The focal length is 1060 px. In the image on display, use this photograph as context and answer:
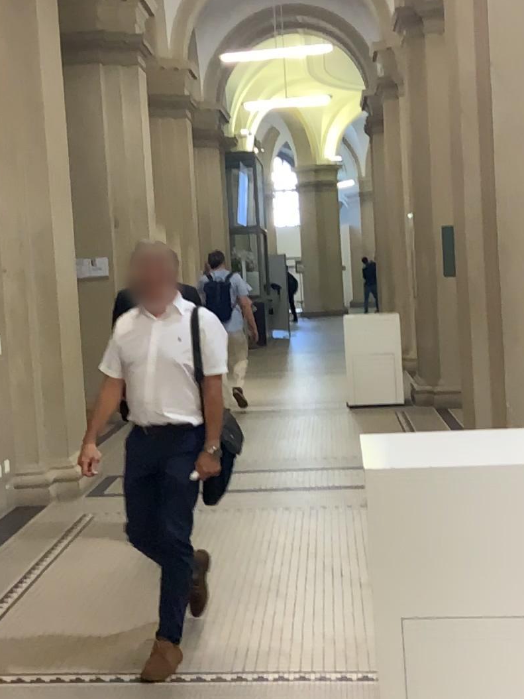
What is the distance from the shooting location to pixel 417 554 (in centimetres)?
296

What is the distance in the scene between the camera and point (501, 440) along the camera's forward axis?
3.28m

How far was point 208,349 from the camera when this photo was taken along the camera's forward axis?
432cm

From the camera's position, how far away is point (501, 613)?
2957mm

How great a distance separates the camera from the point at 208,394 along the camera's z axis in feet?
14.2

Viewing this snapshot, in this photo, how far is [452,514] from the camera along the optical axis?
2960 millimetres

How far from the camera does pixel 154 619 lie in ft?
15.4

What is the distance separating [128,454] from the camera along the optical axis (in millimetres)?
4424

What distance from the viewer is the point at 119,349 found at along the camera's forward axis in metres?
4.40
